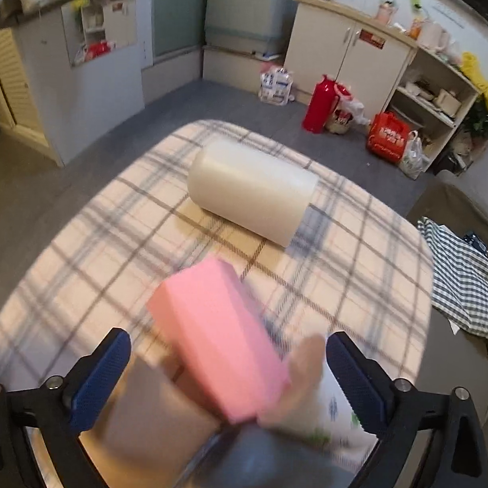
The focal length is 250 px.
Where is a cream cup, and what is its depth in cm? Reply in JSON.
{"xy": [253, 197], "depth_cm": 18.5}
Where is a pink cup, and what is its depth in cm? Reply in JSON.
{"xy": [217, 345], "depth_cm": 13.1}
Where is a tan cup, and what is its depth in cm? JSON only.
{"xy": [149, 416], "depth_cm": 9.6}
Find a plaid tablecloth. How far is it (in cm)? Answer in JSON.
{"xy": [101, 249], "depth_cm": 21.1}
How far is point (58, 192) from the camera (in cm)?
86.3
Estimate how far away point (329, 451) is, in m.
0.11
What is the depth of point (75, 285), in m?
0.19
